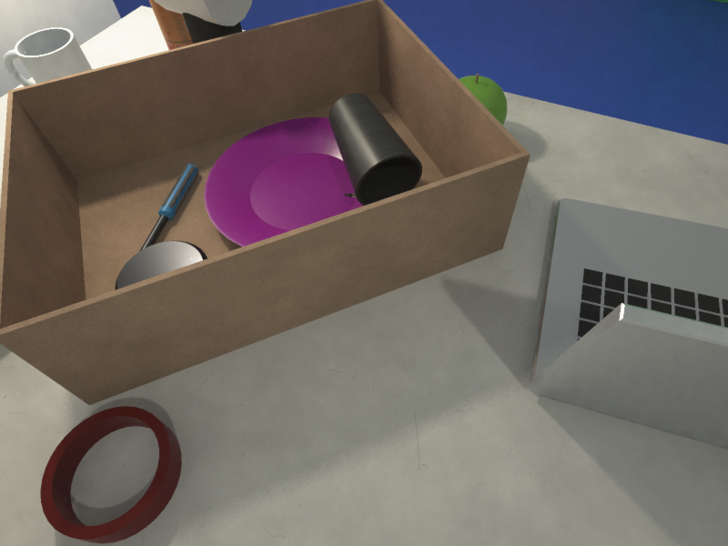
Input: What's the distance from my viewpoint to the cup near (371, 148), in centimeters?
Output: 42.1
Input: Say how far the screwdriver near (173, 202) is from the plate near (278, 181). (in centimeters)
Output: 11.5
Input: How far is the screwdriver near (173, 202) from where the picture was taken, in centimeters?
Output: 51.3
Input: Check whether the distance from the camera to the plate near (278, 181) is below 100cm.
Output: yes
